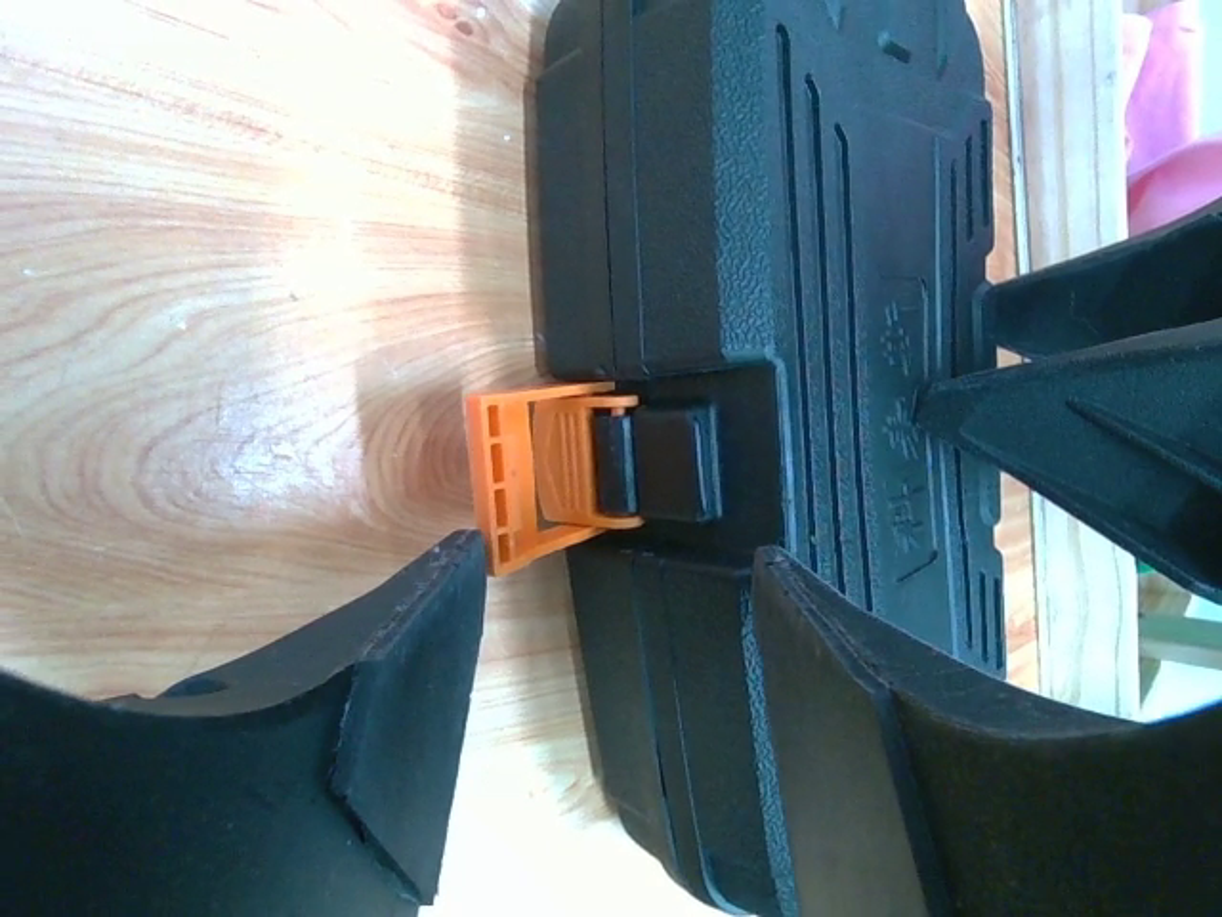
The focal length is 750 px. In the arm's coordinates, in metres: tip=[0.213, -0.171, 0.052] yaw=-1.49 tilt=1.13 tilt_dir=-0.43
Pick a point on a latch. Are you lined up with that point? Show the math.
Latch: pixel (506, 478)
Going straight down, the gripper lands at: (563, 552)
Error right in the picture ≈ -0.016 m
Error up in the picture ≈ 0.015 m
Picture right, in the arm's axes = (cos(yaw), sin(yaw)) = (cos(-1.49), sin(-1.49)) = (0.081, -0.997)
Picture up, in the arm's axes = (-sin(yaw), cos(yaw)) = (0.997, 0.081)
Move = error right * picture right + error up * picture up = -0.016 * (0.081, -0.997) + 0.015 * (0.997, 0.081) = (0.014, 0.017) m
Target = tip + move = (0.213, -0.171) + (0.014, 0.017) = (0.227, -0.154) m
Distance to move = sqrt(0.014^2 + 0.017^2) = 0.022 m
Lined up (within 0.02 m)? 0.022 >= 0.02, so no
